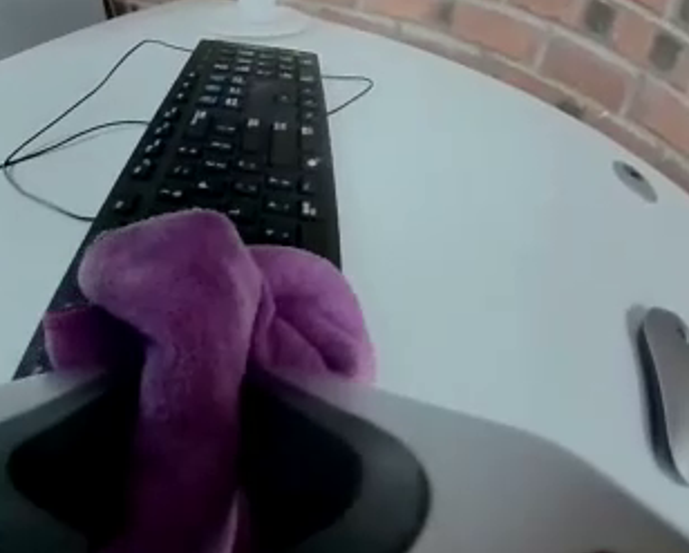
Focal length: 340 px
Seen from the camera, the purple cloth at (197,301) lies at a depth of 3.7 inches.
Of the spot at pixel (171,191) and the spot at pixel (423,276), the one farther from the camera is the spot at pixel (423,276).
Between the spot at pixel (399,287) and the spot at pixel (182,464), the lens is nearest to the spot at pixel (182,464).
